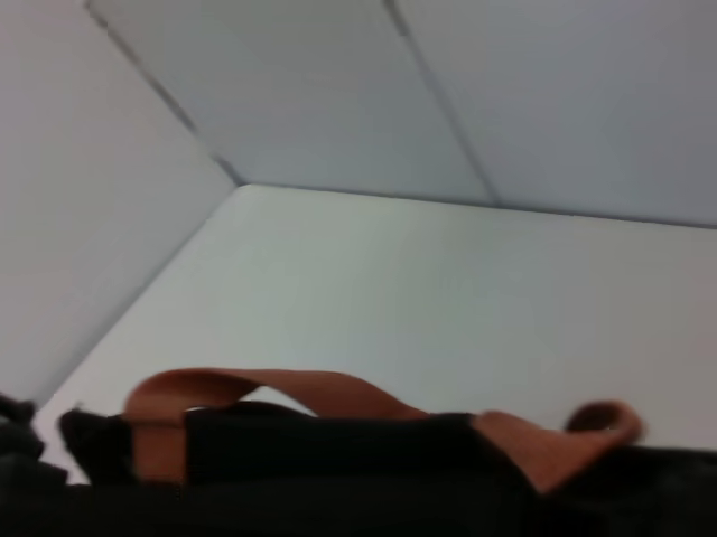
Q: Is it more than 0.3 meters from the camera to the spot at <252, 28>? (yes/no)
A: Yes
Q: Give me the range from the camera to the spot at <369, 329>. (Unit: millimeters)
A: Around 537 millimeters
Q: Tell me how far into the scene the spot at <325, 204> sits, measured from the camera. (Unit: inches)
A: Around 27.9 inches
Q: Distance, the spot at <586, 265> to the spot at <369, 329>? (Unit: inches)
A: Around 6.8 inches
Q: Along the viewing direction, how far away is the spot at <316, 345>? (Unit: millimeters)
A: Around 559 millimeters
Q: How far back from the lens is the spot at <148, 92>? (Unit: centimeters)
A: Around 79.5 centimeters
